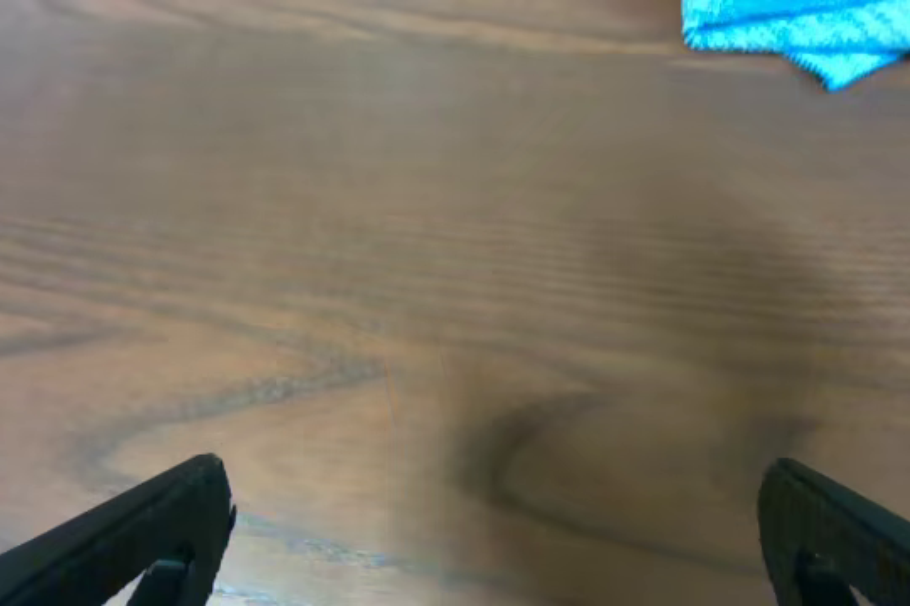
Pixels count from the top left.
gripper move toward the cloth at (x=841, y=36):
0.172 m to the right, 0.079 m up, 0.224 m forward
